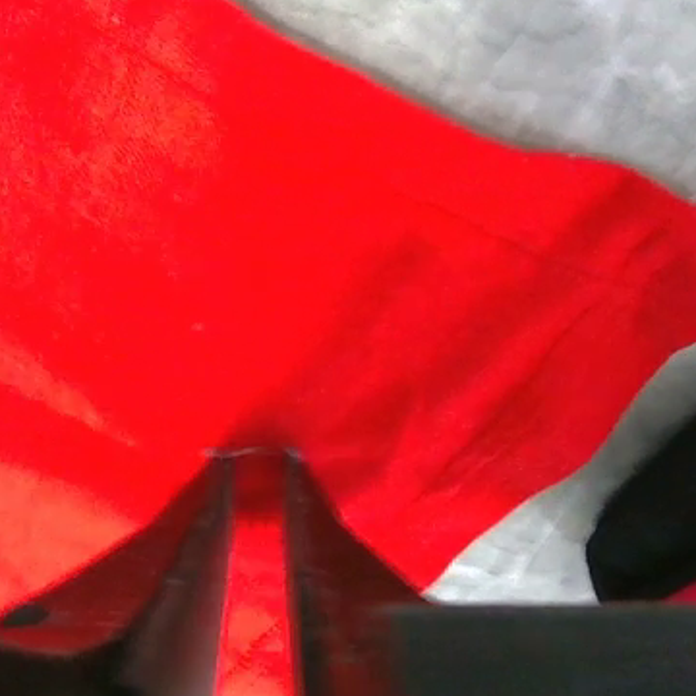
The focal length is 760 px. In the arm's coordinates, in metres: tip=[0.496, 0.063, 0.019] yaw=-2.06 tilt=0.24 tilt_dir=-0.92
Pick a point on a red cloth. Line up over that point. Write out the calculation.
Red cloth: at (20, 229)
Going straight down, the gripper lands at: (254, 475)
Error right in the picture ≈ -0.034 m
Error up in the picture ≈ 0.054 m
Picture right, in the arm's axes = (cos(yaw), sin(yaw)) = (cos(-2.06), sin(-2.06)) = (-0.470, -0.883)
Picture up, in the arm's axes = (-sin(yaw), cos(yaw)) = (0.883, -0.470)
Move = error right × picture right + error up × picture up = -0.034 × (-0.470, -0.883) + 0.054 × (0.883, -0.470) = (0.064, 0.005) m
Goal = tip + move = (0.496, 0.063) + (0.064, 0.005) = (0.560, 0.068) m
Length of the move = √(0.064² + 0.005²) = 0.064 m
Lined up already (within 0.02 m)? 0.064 ≥ 0.02, so no
